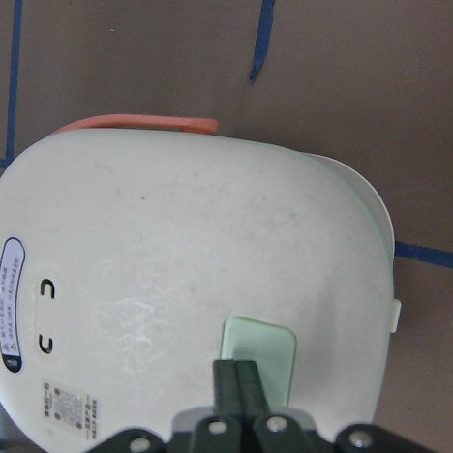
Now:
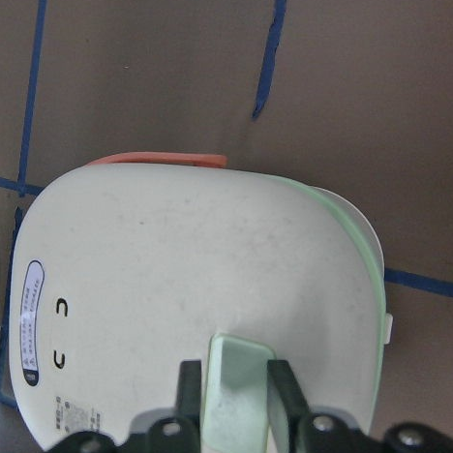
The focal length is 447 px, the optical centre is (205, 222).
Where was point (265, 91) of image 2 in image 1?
[263, 50]
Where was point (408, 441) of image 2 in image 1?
on the gripper
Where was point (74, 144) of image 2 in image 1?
[61, 117]
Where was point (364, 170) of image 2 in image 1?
[374, 135]
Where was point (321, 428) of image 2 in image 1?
on the gripper
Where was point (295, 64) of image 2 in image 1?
[296, 18]
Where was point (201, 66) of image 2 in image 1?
[193, 25]
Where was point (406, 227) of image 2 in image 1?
[420, 197]
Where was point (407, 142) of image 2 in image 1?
[423, 102]
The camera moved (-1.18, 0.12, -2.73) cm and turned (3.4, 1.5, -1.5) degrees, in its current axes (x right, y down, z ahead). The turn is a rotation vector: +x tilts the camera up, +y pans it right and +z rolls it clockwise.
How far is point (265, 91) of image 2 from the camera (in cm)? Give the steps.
Match in image 1: (263, 50)
Lens distortion: small
With the camera's turn undone = (263, 50) rotated by (-3.4, -1.5, 1.5) degrees = (254, 82)
Shift in x = 254 - 265 = -11 px
Pixels from centre = 254 - 205 = 49 px
Depth = (focal length * move right - pixels from centre * move ahead) / shift = (447 * (-1.18) - 49 * (-2.73)) / (-11) = (-527.46 - (-133.77)) / (-11) = -393.69 / (-11) = 35.8 cm
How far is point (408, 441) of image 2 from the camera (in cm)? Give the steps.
Match in image 1: it moves with the camera, so can't triangulate
Depth by eye: about 10.4 cm
